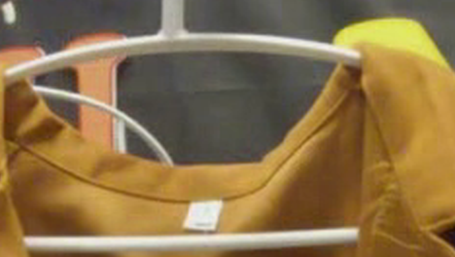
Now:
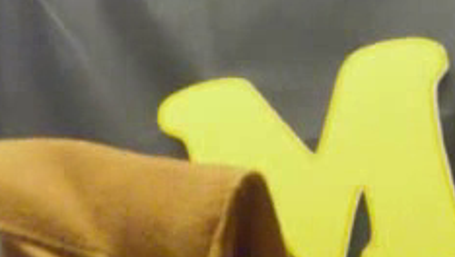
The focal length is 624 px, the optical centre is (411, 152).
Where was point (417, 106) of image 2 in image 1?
out of view
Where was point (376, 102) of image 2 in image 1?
out of view
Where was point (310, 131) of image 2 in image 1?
out of view
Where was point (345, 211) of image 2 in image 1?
out of view
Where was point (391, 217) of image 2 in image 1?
out of view
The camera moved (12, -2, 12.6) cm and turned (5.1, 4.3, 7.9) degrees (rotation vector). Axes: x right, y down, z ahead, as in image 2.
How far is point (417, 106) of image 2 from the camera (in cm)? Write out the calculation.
Match in image 1: out of view, so can't triangulate
Estimated depth ≈ 73.2 cm
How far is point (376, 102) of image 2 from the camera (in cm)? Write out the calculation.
Match in image 1: out of view, so can't triangulate
Estimated depth ≈ 73.4 cm
